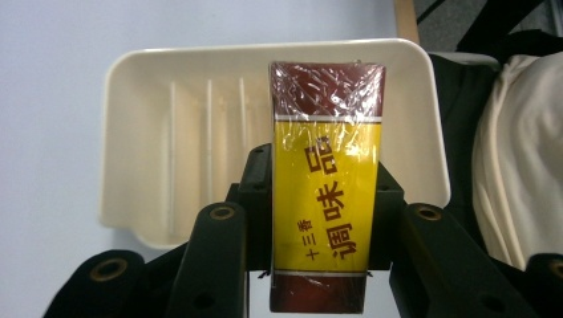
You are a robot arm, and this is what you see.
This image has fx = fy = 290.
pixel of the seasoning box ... (325, 184)
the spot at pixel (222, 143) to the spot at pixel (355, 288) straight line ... 22.4 centimetres
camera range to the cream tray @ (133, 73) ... 21.6 centimetres
